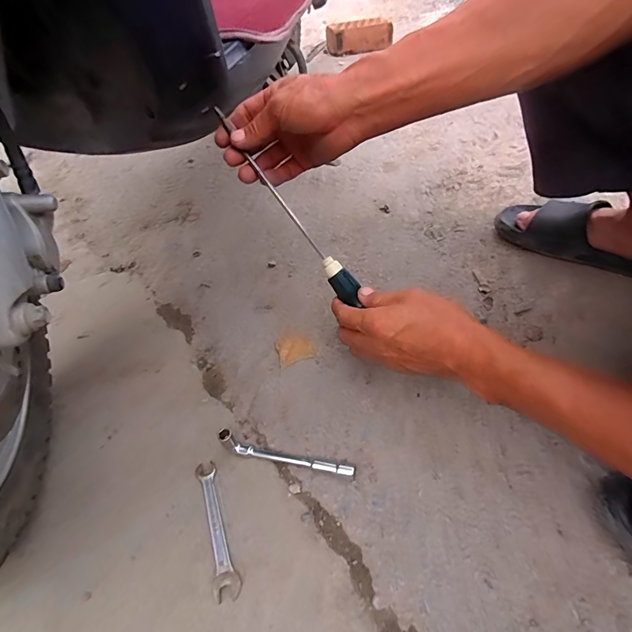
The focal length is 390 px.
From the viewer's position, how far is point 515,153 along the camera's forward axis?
33.35 inches

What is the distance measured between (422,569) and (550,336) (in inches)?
12.63

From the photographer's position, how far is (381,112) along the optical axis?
357 mm

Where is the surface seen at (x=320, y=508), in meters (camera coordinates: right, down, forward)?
(0.004, 0.176, 0.356)

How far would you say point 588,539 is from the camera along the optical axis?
12.55 inches

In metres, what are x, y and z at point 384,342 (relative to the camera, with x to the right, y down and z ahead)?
(0.064, 0.024, 0.365)

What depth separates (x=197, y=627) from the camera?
0.299 metres

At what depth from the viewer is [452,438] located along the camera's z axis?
394mm

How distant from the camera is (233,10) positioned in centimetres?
46.3

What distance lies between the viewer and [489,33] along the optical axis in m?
0.303

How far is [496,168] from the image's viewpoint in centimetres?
79.7

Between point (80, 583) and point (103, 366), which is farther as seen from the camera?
point (103, 366)

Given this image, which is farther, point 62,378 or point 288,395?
point 62,378

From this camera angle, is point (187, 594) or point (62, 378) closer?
point (187, 594)

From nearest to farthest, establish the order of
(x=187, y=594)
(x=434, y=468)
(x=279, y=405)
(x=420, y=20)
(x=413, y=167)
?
(x=187, y=594), (x=434, y=468), (x=279, y=405), (x=413, y=167), (x=420, y=20)

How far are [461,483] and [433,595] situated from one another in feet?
0.311

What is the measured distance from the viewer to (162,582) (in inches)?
12.73

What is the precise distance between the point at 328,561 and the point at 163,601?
135 millimetres

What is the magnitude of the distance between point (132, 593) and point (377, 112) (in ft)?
1.521

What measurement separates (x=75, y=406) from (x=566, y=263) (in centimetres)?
68.4

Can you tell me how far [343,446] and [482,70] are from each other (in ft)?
1.168

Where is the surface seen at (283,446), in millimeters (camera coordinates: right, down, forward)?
(-34, 133, 398)

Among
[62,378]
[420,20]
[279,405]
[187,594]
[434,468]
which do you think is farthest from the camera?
[420,20]
